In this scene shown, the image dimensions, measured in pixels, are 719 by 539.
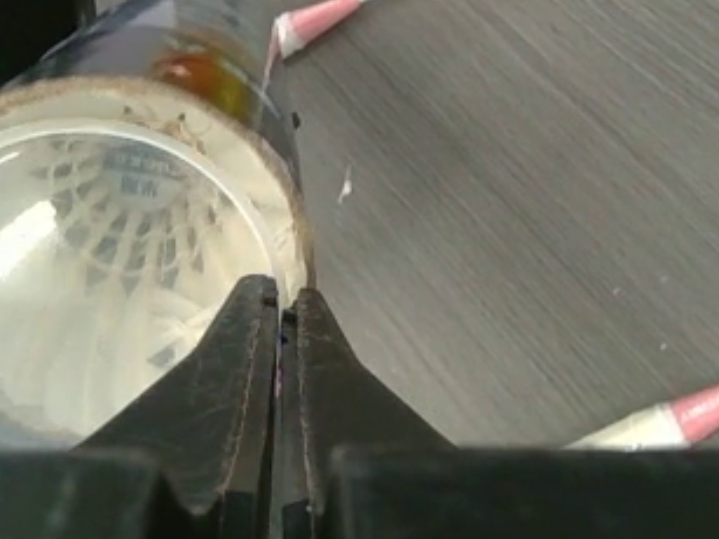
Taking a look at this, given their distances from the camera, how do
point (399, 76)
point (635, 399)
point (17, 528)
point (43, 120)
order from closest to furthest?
point (17, 528) → point (43, 120) → point (635, 399) → point (399, 76)

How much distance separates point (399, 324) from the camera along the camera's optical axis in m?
0.515

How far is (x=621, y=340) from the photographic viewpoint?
46.0 centimetres

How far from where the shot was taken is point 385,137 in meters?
0.539

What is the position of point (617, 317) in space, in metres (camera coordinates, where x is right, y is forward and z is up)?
(0.125, 0.463, -0.023)

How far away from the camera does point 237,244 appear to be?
5.72 inches

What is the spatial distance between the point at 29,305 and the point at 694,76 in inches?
15.62

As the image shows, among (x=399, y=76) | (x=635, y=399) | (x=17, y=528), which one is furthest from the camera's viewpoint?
(x=399, y=76)

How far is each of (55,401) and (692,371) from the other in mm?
356

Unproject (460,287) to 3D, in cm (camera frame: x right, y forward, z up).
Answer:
(5.3, 50.2, -0.9)

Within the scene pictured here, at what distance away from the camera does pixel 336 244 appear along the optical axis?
54.2 cm

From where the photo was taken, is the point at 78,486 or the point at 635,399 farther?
the point at 635,399

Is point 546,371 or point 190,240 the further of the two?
point 546,371

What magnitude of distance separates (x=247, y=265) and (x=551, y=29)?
400 millimetres

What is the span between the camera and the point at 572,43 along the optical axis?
0.496m

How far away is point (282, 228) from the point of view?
0.466ft

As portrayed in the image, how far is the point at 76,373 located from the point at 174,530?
118 millimetres

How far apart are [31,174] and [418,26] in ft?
1.399

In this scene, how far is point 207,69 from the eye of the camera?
0.162 m

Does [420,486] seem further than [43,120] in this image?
No

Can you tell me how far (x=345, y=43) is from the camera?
563 mm

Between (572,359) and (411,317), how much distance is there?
0.091 meters

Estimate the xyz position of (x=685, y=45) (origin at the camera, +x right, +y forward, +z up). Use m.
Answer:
(0.165, 0.469, 0.114)
